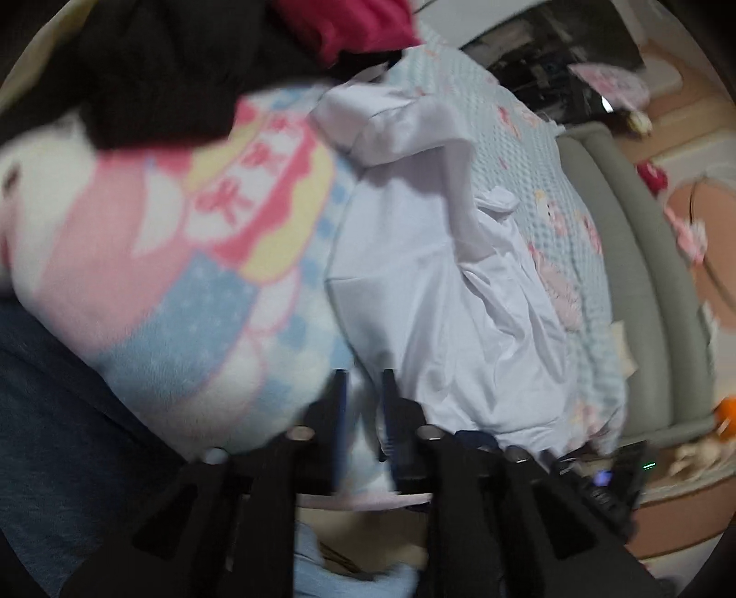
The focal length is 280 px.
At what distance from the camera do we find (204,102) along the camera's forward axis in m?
0.090

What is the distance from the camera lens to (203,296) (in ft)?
0.286

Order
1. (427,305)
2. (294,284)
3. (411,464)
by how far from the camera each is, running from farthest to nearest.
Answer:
(427,305) → (294,284) → (411,464)

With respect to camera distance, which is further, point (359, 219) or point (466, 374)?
point (466, 374)

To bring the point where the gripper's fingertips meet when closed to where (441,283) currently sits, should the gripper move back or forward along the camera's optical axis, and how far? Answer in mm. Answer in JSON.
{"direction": "forward", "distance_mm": 27}

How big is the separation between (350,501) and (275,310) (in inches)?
4.92

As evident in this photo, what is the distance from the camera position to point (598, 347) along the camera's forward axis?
1.471 ft

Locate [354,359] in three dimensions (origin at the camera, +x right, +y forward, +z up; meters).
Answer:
(-0.003, 0.133, -0.025)

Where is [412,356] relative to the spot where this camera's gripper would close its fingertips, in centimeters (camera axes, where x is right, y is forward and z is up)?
(2.7, 1.1, 0.9)

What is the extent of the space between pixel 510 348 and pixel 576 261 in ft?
1.921

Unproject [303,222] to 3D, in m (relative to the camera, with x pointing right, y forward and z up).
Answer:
(-0.027, 0.128, 0.040)

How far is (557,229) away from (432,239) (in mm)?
675

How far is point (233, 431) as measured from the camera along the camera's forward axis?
89mm

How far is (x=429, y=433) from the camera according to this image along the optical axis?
79mm

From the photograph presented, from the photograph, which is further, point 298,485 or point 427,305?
point 427,305

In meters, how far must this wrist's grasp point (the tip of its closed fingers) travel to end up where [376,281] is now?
0.047

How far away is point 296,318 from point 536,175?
33.85 inches

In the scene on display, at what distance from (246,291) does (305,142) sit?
101 millimetres

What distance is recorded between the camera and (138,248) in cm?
7.2

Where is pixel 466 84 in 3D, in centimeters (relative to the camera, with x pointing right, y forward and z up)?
(30.6, 59.2, 64.1)

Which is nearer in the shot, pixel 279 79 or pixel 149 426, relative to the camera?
pixel 149 426

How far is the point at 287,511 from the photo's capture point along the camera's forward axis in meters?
0.050

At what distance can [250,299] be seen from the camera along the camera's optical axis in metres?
0.101

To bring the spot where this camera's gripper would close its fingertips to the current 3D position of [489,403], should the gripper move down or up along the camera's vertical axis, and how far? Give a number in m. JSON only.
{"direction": "down", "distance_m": 0.038}

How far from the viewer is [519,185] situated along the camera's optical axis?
57.2 cm

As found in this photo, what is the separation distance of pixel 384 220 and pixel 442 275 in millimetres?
47

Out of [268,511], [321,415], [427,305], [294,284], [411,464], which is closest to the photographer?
[268,511]
